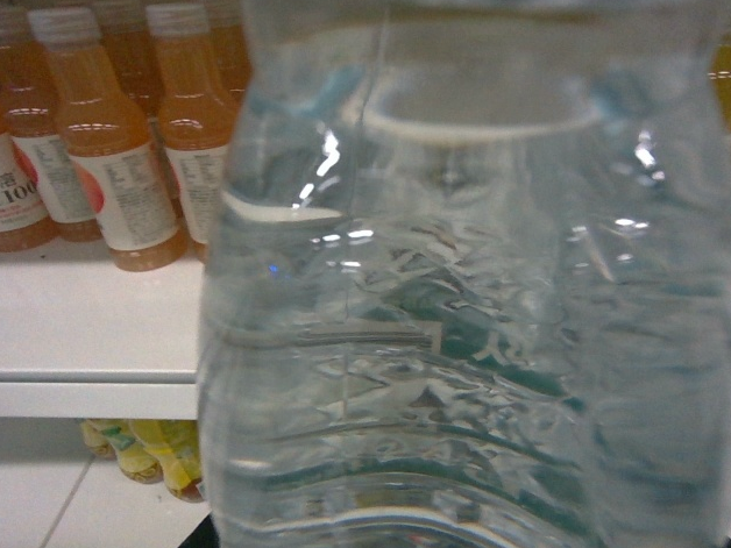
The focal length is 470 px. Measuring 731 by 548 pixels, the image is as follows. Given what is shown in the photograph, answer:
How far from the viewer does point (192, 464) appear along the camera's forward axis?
523 mm

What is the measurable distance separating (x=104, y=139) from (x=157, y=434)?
0.300 metres

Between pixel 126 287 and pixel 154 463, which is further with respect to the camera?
pixel 154 463

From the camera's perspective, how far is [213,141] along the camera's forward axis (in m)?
0.373

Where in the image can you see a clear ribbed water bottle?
[460, 299]

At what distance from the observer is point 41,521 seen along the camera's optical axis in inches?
21.68

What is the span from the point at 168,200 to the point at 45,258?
13.7 centimetres

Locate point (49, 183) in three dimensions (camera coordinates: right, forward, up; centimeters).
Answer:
(-28.4, 42.3, 8.2)

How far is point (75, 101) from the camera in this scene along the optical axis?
36.1cm

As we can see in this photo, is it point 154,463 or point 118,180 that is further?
point 154,463

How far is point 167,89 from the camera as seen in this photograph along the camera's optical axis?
0.363 meters

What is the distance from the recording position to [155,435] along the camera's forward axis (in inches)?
19.19

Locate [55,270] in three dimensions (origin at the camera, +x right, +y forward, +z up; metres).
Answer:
(-0.285, 0.431, 0.003)

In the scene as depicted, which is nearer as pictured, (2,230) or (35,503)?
(2,230)

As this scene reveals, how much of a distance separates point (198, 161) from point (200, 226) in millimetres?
58

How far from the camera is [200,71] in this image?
36.0 cm

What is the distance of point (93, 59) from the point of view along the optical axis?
1.182 feet

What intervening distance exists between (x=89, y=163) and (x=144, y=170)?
4.0cm
